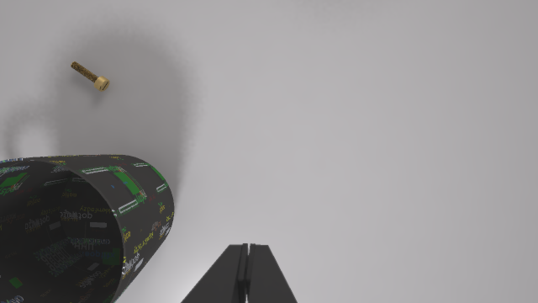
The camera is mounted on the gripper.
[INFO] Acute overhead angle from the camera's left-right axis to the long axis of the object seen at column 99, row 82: 35°
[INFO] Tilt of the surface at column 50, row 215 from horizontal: 88°
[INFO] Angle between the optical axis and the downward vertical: 3°
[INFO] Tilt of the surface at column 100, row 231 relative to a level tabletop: 0°
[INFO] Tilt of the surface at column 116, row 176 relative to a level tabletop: 89°
